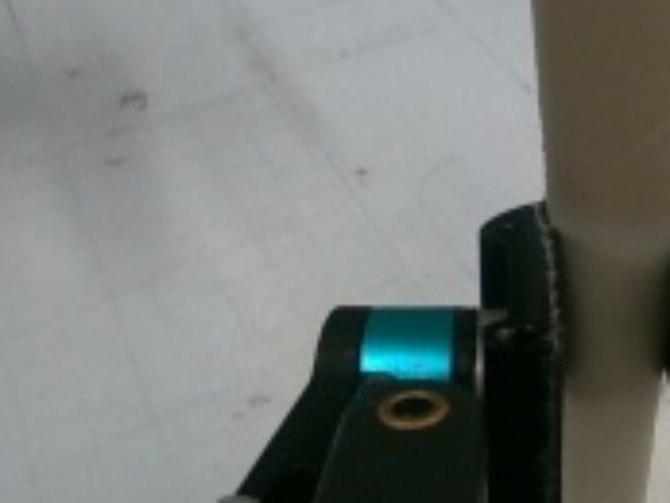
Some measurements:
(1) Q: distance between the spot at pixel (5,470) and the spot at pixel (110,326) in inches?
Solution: about 2.9 in
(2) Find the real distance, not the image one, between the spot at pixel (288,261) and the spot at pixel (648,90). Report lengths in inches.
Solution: about 13.8 in
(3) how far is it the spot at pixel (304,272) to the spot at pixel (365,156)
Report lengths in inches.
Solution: about 3.4 in
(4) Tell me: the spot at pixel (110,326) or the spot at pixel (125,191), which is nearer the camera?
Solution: the spot at pixel (110,326)
